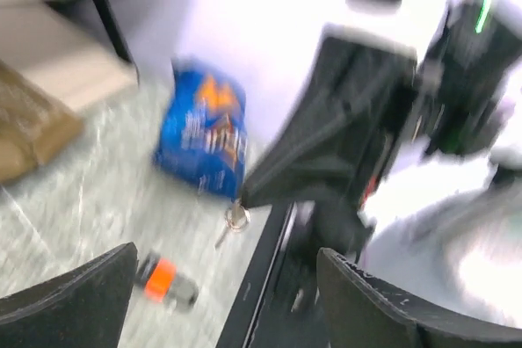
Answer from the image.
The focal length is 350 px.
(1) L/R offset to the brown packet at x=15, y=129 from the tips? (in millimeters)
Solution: That's 281 mm left.
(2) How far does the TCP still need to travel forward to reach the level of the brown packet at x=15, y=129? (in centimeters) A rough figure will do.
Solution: Estimated 27 cm.
